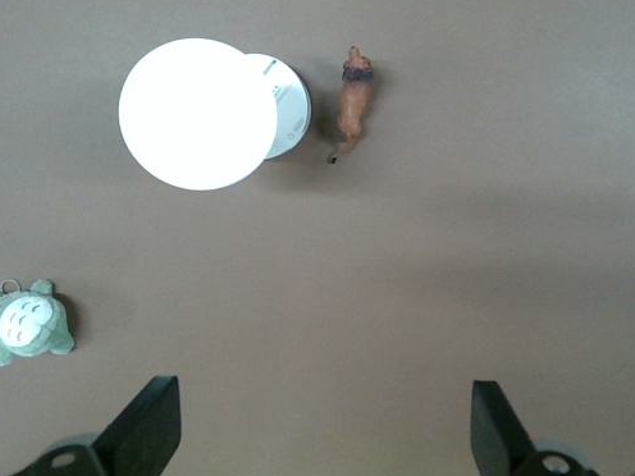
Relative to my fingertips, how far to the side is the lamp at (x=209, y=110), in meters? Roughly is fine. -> Close to 0.10 m left.
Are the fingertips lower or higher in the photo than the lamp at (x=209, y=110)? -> The fingertips are lower in the photo.
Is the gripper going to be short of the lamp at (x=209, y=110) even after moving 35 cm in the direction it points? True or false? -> False.
